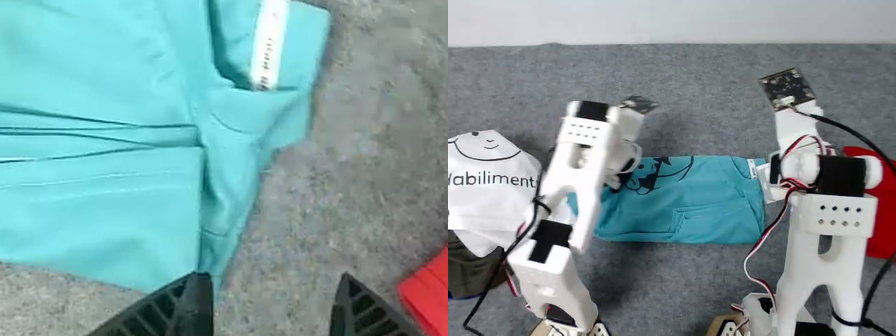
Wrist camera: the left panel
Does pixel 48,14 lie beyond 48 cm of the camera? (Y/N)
N

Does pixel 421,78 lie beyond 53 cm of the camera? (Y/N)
N

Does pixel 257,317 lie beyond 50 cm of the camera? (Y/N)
N

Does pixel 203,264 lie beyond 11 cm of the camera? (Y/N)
Y

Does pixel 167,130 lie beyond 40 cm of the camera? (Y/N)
N

